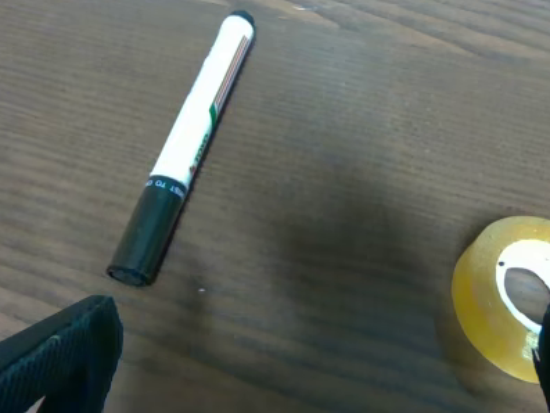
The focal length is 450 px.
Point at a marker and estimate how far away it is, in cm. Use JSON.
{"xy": [133, 268], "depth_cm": 15.4}
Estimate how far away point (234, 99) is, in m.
0.21
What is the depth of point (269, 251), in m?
0.17
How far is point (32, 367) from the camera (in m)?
0.07
